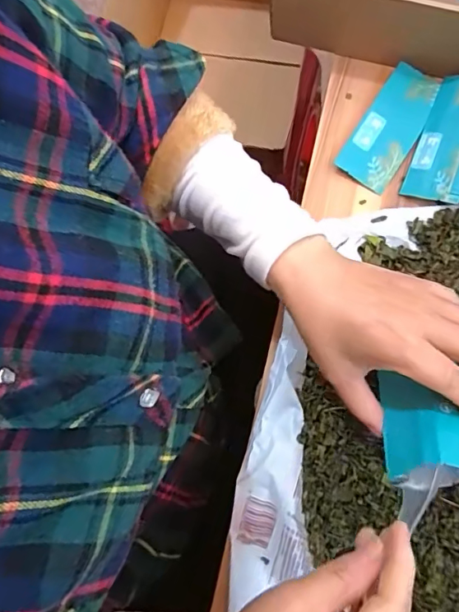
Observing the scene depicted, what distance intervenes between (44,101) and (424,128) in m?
0.375

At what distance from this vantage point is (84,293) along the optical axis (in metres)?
0.219

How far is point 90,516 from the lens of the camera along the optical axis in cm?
22.3

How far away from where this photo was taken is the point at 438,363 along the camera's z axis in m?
0.258

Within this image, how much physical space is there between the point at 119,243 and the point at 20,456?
103 mm

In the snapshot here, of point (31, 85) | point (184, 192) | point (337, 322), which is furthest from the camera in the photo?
point (184, 192)

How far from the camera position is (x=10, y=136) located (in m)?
0.196

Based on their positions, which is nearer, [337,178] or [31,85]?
[31,85]

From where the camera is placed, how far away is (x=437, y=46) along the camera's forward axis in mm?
426

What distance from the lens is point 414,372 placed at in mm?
258

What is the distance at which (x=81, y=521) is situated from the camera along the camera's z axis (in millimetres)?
220

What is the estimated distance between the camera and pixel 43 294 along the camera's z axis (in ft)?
0.662

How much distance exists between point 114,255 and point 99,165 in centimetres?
4.3

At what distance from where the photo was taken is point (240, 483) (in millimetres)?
359

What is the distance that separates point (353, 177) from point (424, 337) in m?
0.227

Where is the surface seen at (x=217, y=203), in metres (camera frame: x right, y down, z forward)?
(-0.007, -0.069, 0.313)

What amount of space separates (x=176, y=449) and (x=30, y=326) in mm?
160

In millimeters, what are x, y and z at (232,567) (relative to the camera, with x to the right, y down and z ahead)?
(3, 183, 347)

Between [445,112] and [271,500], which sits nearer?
[271,500]

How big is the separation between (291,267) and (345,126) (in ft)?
0.783

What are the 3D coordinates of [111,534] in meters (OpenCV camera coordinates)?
(-0.054, 0.106, 0.234)

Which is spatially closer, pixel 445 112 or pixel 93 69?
pixel 93 69

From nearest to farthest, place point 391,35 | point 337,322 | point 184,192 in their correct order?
1. point 337,322
2. point 184,192
3. point 391,35
